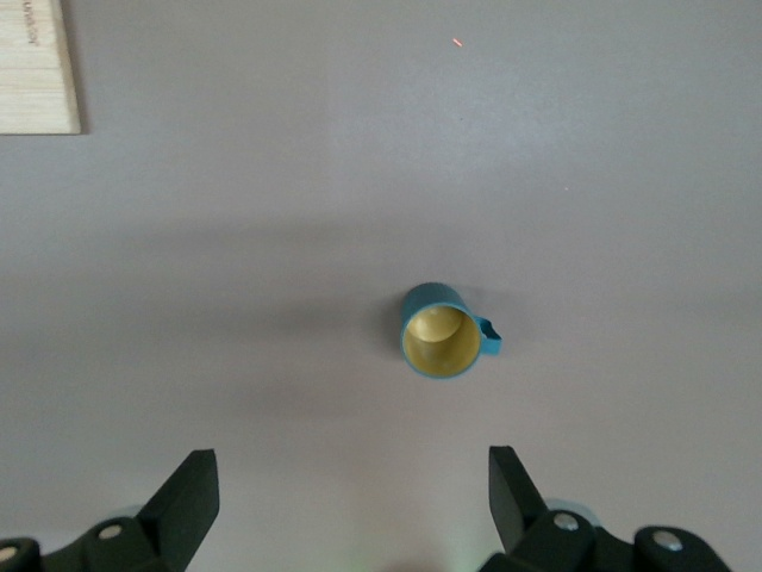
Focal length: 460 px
(1) At what distance from the camera does the handle @ [491, 339] appear?
Solution: Roughly 47.9 centimetres.
(2) What is the remaining forward travel for the fingers to reach the cup @ [443, 339]?
Solution: Roughly 38.2 centimetres.
(3) Hey, is the hand aimed at the cup @ [443, 339] to within about 5 centimetres? Reply YES or NO.
Solution: NO.
(4) Determine whether the handle @ [491, 339] is positioned to the right of the gripper in the frame. Reply YES or NO.
Solution: YES.
